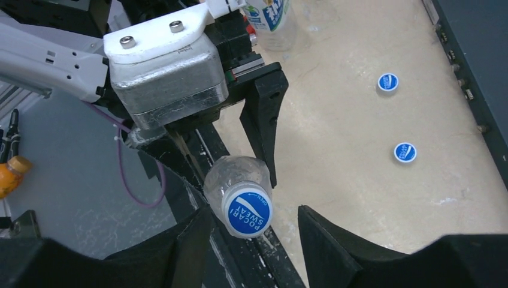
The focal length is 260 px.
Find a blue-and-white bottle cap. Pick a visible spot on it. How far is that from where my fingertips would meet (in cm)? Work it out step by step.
Where the fingertips would meet: at (254, 211), depth ≈ 14.6 cm
Blue-and-white bottle cap: at (247, 208), depth ≈ 15.3 cm
Ahead = object depth − fingertip depth = 15.3 − 14.6 = 0.7 cm
Right of the fingertips ≈ -0.4 cm
Down from the fingertips ≈ 0.0 cm
Total distance = √(ahead² + right² + down²) = √(0.7² + (-0.4)² + 0.0²) = 0.8 cm
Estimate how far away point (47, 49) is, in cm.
33.7
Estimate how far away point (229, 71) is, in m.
0.162
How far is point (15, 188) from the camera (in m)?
0.620
